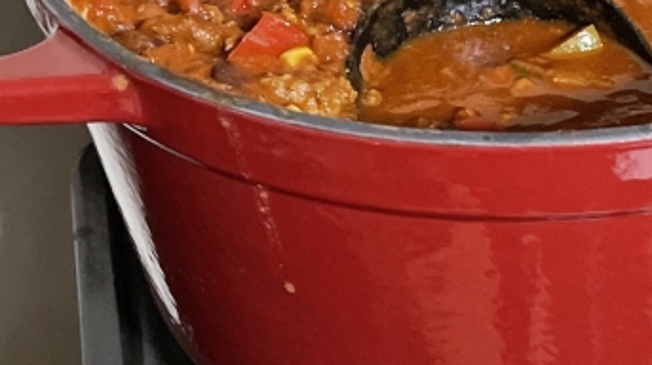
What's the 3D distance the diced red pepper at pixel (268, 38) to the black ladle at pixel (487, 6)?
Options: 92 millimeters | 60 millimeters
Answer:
60 millimeters
